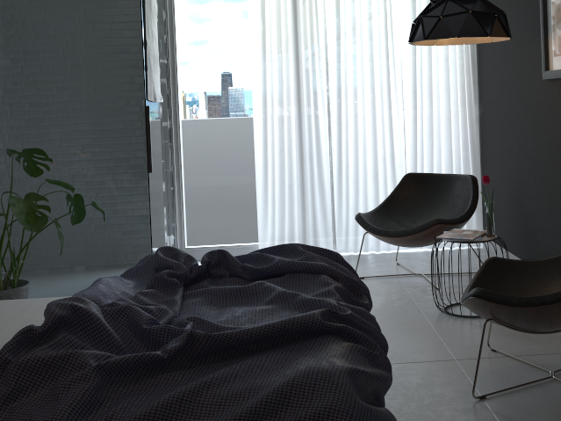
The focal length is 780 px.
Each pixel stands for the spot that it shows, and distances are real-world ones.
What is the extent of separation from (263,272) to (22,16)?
2887 millimetres

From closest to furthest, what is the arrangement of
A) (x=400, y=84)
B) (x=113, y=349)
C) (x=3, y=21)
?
(x=113, y=349), (x=3, y=21), (x=400, y=84)

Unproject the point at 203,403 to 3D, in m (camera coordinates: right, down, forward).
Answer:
(-0.20, 0.51, 2.14)

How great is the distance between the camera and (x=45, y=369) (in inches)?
87.6

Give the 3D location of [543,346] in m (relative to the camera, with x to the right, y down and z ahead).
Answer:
(1.30, 0.67, 3.86)

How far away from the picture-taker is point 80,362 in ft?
7.32

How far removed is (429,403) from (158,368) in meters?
1.37

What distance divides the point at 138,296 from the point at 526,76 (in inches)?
125

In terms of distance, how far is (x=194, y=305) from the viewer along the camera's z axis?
2.95 metres

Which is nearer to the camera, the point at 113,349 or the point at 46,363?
the point at 46,363

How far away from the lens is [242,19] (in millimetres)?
6233

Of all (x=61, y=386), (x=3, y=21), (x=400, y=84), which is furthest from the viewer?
(x=400, y=84)

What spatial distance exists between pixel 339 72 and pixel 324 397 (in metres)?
4.32

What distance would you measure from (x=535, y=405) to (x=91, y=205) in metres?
2.84

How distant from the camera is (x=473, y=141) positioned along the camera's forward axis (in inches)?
246

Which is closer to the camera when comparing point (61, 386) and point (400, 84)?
point (61, 386)

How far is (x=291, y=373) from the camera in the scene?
2174 millimetres

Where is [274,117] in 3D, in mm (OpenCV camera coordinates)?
(-50, -750, 6232)

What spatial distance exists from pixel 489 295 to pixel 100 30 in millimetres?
3128

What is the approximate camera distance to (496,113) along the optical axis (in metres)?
5.73

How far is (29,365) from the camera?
2215mm

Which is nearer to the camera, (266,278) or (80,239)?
(266,278)

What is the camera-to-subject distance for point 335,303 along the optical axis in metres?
2.64
